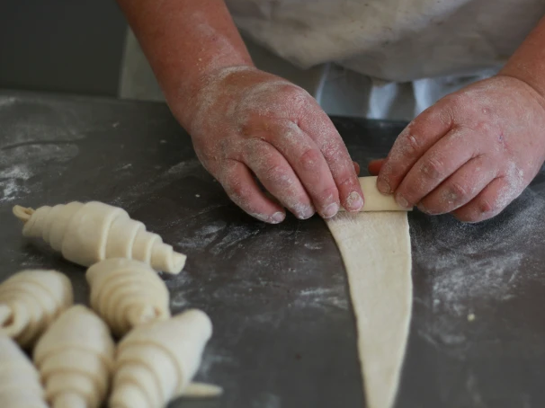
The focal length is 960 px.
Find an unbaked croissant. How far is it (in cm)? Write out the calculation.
Location: (97, 235)
Endpoints: (13, 211), (185, 258)
Span in the image = √((185 − 13)² + (258 − 211)²) = 178 px
Physical span ≈ 11.8 cm
Depth = focal length × physical span / span in the image = 960 × 11.8 / 178 = 63.6 cm
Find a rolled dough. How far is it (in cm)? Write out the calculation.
Location: (377, 198)
Endpoints: (360, 182), (408, 210)
Span in the image = √((408 − 360)² + (210 − 182)²) = 56 px
Physical span ≈ 4.1 cm
Depth = focal length × physical span / span in the image = 960 × 4.1 / 56 = 70.3 cm
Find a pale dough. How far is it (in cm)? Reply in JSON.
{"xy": [378, 295], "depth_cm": 63.3}
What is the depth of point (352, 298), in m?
0.632
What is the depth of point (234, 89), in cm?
71.3
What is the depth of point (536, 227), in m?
0.716
